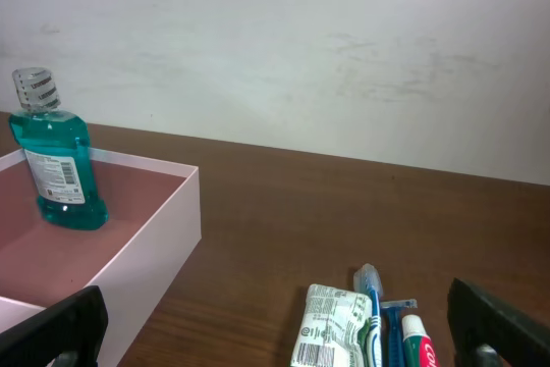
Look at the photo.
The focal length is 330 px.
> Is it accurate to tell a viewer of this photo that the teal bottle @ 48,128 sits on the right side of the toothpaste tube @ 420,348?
no
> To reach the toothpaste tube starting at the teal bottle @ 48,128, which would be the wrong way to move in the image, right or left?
left
